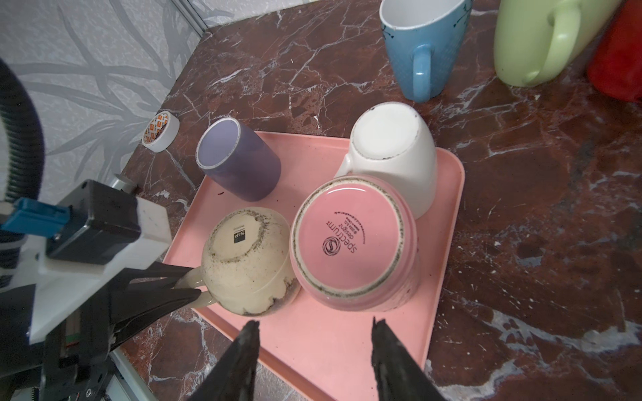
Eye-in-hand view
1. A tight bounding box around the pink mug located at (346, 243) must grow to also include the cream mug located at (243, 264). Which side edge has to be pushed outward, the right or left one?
left
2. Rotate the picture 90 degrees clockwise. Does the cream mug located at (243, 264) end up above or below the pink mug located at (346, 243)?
above
